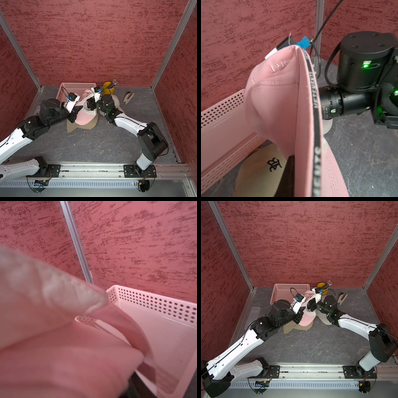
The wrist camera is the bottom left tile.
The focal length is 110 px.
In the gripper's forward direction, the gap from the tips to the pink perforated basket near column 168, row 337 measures 19.5 cm.
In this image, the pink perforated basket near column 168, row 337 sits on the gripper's right.
